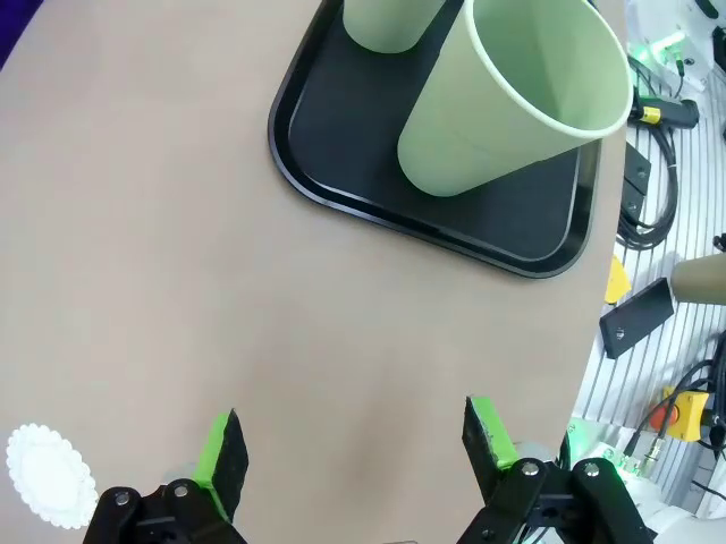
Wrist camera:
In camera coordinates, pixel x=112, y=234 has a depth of 25.1 cm.
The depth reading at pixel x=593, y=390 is 47.1 cm.
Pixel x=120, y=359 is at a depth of 24.9 cm.
